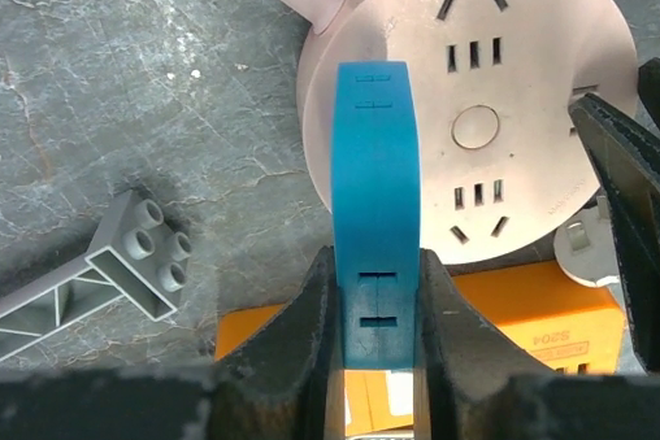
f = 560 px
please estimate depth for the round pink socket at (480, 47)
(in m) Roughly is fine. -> Approximately 0.15 m.
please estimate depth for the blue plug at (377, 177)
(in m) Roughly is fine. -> Approximately 0.10 m.
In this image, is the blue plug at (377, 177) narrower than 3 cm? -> yes
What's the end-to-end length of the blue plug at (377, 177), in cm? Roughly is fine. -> 7 cm end to end.
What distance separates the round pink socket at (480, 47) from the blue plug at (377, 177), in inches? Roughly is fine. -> roughly 3 in
